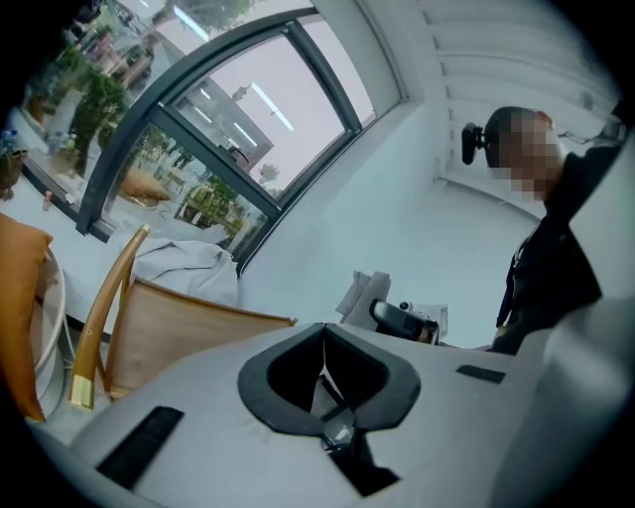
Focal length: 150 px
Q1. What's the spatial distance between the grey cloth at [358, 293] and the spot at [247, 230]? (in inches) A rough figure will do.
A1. Approximately 40 inches

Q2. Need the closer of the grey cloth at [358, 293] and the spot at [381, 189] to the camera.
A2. The grey cloth at [358, 293]

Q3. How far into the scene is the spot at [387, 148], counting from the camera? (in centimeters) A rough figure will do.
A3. Approximately 77 centimeters

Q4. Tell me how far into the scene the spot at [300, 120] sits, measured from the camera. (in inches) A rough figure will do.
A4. Approximately 27 inches

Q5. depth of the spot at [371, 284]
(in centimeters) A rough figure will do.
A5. Approximately 20 centimeters

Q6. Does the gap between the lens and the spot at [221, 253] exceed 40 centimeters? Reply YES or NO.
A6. YES

